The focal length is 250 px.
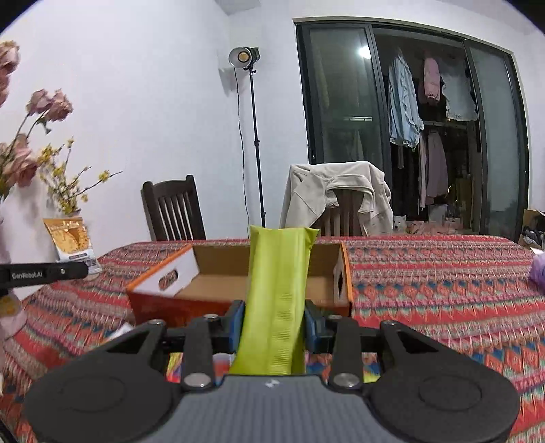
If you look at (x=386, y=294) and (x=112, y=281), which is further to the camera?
(x=112, y=281)

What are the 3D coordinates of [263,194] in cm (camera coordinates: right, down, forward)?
(-7.8, -40.4, 197.4)

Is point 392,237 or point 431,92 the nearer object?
point 392,237

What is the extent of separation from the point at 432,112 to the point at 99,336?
11.307 ft

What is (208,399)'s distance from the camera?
0.159 feet

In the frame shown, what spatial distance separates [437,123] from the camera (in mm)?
2437

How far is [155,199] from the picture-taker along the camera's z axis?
0.976m

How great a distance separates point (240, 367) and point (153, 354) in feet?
0.141

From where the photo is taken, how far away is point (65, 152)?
1.825 feet

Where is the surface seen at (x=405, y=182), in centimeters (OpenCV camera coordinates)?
(172.1, -82.7, 291.1)

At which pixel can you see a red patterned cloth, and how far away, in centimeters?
(425, 290), 40.1 centimeters

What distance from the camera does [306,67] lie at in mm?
1749

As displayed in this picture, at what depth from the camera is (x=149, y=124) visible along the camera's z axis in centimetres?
96.5

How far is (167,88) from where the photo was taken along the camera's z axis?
1049 millimetres

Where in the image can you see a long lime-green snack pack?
(277, 290)

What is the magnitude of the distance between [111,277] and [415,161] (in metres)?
3.351

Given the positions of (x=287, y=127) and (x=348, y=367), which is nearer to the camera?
(x=348, y=367)

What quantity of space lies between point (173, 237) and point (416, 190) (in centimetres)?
302.7

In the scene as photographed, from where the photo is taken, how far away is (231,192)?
5.876ft
